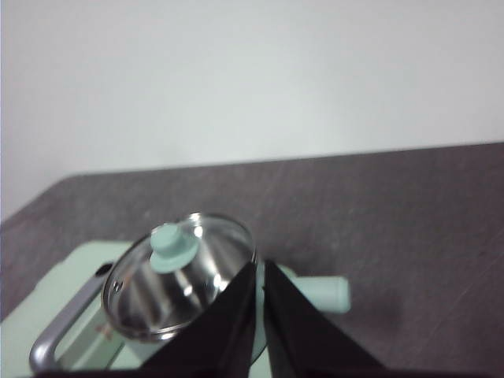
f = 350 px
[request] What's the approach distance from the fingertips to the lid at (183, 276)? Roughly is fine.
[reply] 177 mm.
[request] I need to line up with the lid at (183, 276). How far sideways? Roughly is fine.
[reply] Left: 71 mm.
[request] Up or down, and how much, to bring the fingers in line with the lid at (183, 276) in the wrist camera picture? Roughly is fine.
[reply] Down: 126 mm.
